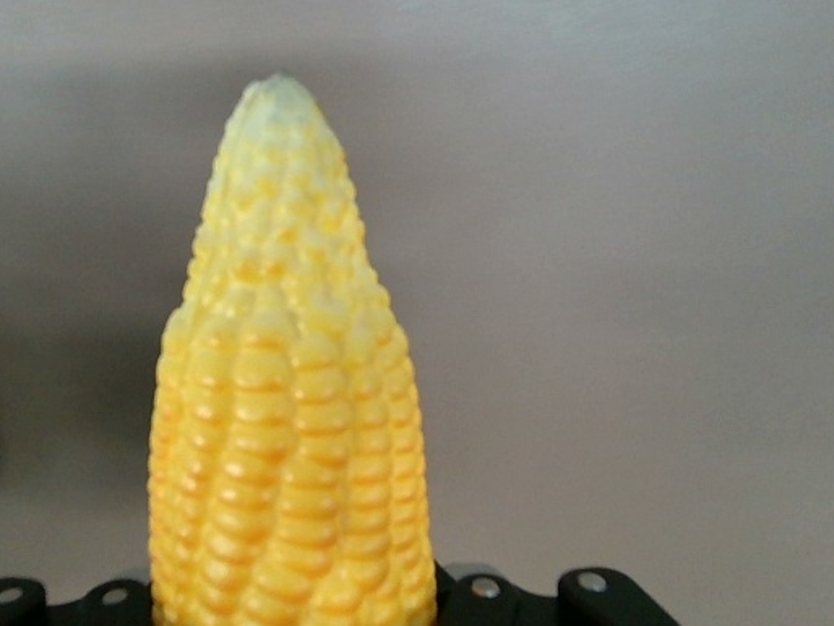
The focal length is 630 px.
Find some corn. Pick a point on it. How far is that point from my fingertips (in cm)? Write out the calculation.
Where the fingertips would meet: pixel (314, 526), depth ≈ 16.4 cm
Corn: pixel (292, 571), depth ≈ 9.6 cm
Forward = object depth - fingertip depth = 9.6 - 16.4 = -6.8 cm
Right of the fingertips ≈ 0.1 cm
Down from the fingertips ≈ -1.8 cm
Straight-line distance = √(forward² + right² + down²) = √((-6.8)² + 0.1² + (-1.8)²) = 7.0 cm
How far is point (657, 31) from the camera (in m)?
0.28
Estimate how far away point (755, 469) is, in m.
0.36
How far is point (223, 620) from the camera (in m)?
0.10
